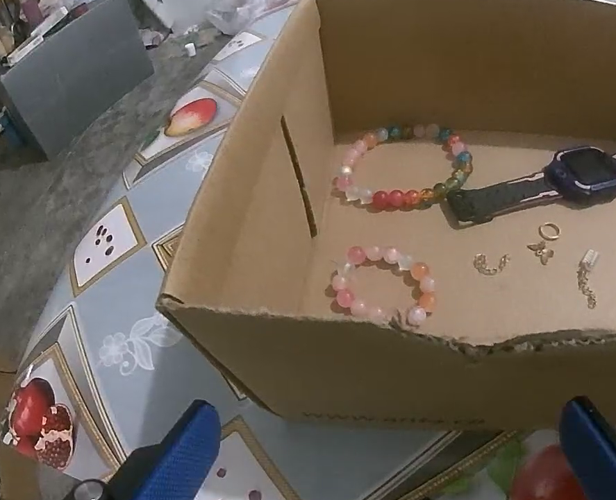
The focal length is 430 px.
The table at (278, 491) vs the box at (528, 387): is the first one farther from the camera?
yes
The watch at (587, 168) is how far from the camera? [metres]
0.22 metres
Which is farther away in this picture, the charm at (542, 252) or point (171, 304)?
the charm at (542, 252)
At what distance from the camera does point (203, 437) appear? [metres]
0.10 metres
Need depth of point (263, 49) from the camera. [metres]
0.43 metres
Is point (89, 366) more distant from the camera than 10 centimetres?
yes
